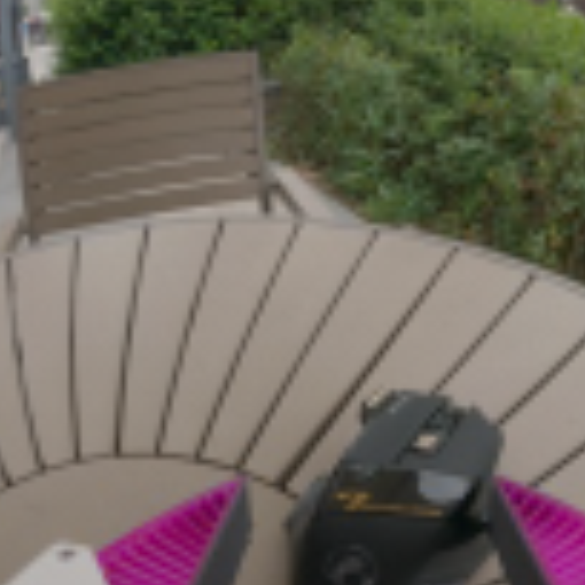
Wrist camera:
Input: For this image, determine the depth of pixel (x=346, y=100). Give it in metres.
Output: 2.296
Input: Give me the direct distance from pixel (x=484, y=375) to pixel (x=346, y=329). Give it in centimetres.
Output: 9.5
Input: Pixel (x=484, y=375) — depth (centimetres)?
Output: 28.7
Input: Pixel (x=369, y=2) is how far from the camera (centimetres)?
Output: 324.4
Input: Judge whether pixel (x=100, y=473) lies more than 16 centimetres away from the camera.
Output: Yes.
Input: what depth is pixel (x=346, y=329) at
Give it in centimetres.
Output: 33.1
